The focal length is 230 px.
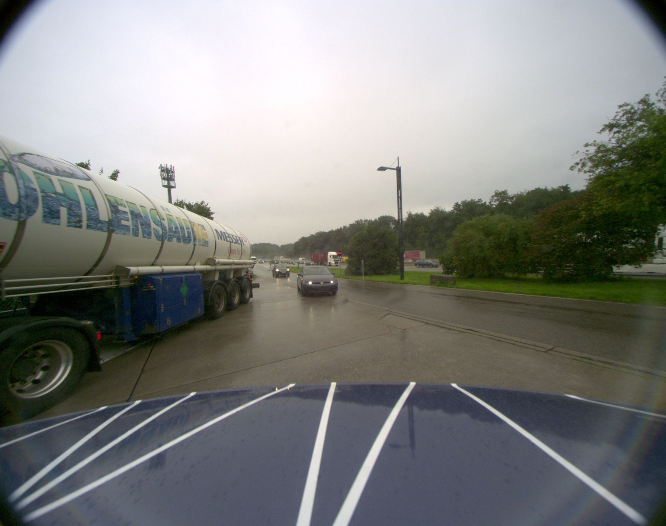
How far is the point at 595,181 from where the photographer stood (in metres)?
9.21

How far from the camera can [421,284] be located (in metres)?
14.7

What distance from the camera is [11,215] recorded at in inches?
100

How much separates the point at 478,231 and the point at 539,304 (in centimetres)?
1029

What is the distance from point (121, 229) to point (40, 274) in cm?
124

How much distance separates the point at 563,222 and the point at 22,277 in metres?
17.9

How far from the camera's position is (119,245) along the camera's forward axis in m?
3.90

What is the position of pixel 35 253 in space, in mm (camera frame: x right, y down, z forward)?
(-3587, -145, 2805)

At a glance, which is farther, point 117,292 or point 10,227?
point 117,292

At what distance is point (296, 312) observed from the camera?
26.4ft

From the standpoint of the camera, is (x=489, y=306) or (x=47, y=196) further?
(x=489, y=306)

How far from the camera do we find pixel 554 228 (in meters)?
11.8

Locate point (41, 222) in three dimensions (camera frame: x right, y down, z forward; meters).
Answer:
(-3.53, -0.52, 2.82)

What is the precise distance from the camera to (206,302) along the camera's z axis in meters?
6.40

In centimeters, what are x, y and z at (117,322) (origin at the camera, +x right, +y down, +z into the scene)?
(-379, 99, 409)

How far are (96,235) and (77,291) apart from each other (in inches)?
40.5

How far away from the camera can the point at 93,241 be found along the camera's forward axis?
346 cm

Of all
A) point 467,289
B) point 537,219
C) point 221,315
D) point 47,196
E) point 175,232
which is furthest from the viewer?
point 537,219

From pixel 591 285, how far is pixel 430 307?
27.9ft

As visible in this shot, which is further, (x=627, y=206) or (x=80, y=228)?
(x=627, y=206)

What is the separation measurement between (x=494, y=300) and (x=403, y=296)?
340cm

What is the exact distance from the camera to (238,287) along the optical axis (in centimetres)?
882

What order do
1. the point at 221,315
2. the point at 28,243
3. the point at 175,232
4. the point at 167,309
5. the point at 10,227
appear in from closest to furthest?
the point at 10,227
the point at 28,243
the point at 167,309
the point at 175,232
the point at 221,315
